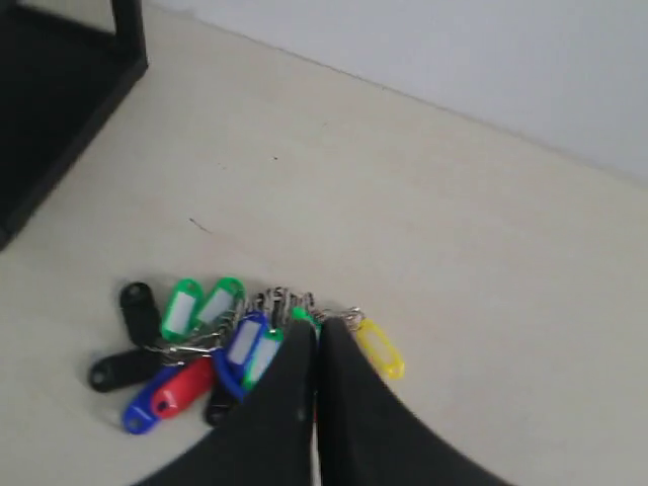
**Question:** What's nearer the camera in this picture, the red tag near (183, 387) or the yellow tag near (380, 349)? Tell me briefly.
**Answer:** Going with the red tag.

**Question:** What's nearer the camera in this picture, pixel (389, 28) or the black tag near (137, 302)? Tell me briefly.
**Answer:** Going with the black tag near (137, 302).

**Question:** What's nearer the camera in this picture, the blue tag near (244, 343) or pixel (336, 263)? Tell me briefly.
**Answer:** Going with the blue tag near (244, 343).

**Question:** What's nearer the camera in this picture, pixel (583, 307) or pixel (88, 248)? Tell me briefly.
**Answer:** Going with pixel (88, 248).

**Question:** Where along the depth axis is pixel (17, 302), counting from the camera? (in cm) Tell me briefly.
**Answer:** Somewhere near 34.0 cm.

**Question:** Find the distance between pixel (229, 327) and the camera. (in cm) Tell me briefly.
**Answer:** 35.1 cm.

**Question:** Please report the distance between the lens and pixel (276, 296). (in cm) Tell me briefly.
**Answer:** Looks like 37.6 cm.

